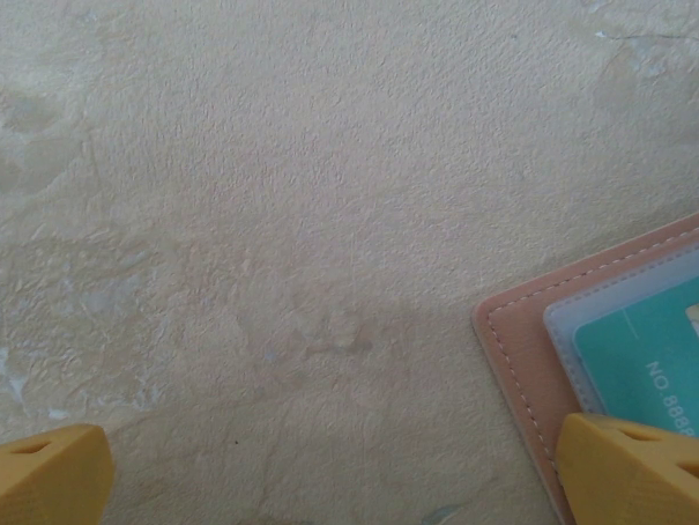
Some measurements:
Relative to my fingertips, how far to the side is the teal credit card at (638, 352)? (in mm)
That's 64 mm to the right.
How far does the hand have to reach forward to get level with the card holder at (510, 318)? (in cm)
1.8 cm in the pointing direction.
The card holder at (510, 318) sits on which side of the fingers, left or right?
I'm going with right.
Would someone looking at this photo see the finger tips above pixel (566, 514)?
Yes.
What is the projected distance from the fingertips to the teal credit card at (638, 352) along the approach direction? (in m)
Roughly 0.007 m.
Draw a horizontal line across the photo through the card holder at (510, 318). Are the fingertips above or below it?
The fingertips appear below the card holder at (510, 318) in the photo.
